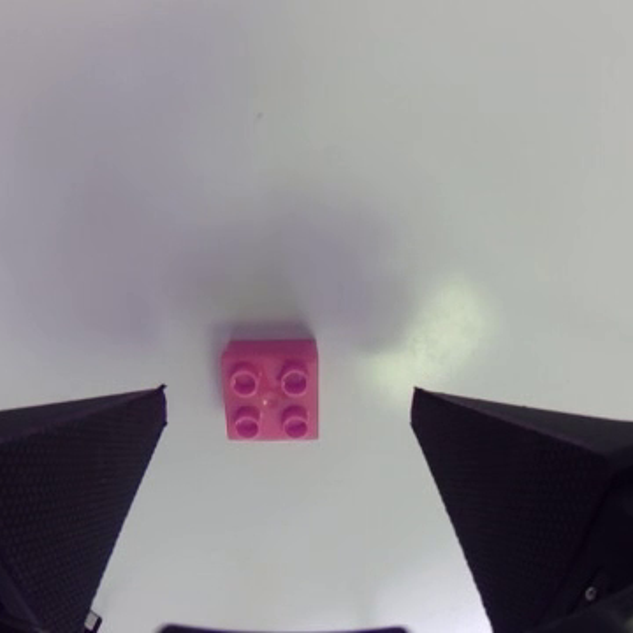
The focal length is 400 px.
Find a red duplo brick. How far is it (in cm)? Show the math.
Position in the image: (271, 387)
Edges: (222, 387), (317, 387)
Span in pixels = 317 - 222 = 95 px
Actual span ≈ 3.1 cm
Depth = focal length × actual span / span in pixels = 400 × 3.1 / 95 = 13.1 cm
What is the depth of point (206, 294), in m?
0.142
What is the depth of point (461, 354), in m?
0.145
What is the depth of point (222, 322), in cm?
14.4
